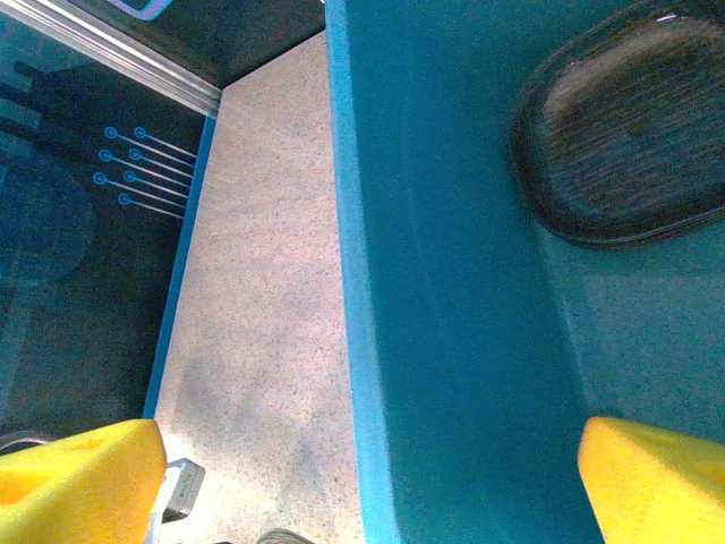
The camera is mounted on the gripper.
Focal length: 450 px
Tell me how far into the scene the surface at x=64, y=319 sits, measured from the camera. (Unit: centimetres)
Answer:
The estimated depth of the surface at x=64, y=319 from the camera is 61.9cm.
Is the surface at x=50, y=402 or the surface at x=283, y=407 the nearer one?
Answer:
Looking at the surface at x=50, y=402 and the surface at x=283, y=407, what sits nearer the lens is the surface at x=283, y=407.
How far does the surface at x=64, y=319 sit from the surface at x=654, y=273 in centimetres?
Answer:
The direct distance between the surface at x=654, y=273 and the surface at x=64, y=319 works out to 69.8cm.
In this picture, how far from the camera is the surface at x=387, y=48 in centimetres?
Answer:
From the lens, the surface at x=387, y=48 is about 22.8cm away.
